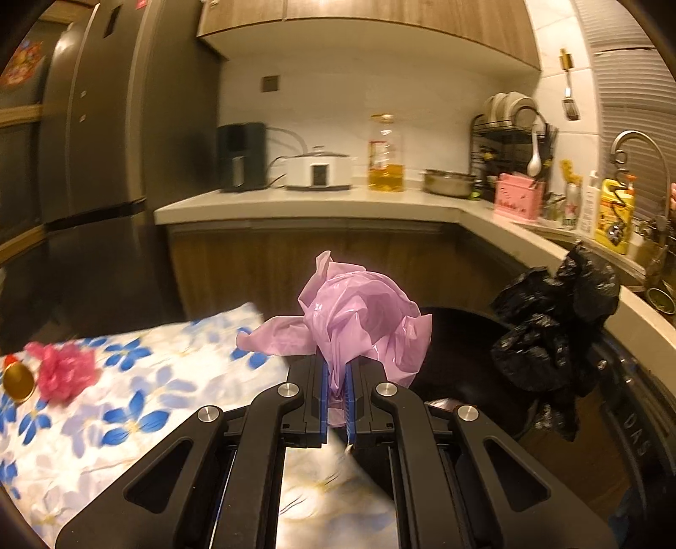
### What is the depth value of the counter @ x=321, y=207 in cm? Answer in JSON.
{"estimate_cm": 71.8}

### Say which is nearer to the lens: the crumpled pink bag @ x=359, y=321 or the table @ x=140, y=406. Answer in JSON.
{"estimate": "crumpled pink bag"}

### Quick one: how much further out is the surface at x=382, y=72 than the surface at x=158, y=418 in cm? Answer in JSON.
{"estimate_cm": 77.0}

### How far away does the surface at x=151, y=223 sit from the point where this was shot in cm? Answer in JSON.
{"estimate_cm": 68.2}

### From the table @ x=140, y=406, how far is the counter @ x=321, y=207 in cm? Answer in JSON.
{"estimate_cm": 64.0}

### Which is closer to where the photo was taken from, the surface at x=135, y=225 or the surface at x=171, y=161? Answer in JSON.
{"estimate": "surface at x=135, y=225"}

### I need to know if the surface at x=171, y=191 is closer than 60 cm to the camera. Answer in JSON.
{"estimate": false}

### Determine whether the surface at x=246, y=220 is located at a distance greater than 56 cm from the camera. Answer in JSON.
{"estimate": true}

